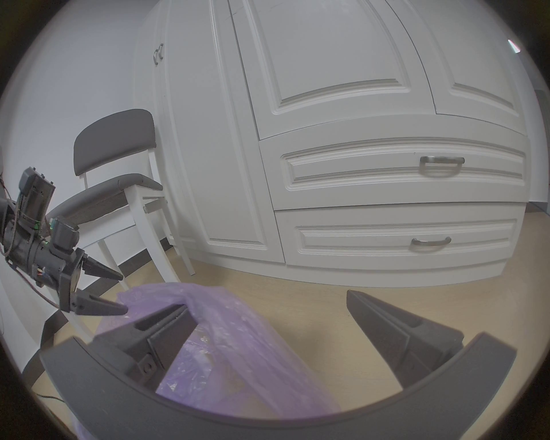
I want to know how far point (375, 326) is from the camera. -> approximately 2.2 inches
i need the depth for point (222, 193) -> approximately 18.0 inches
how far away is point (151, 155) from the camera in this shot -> approximately 18.1 inches
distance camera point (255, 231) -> approximately 18.2 inches
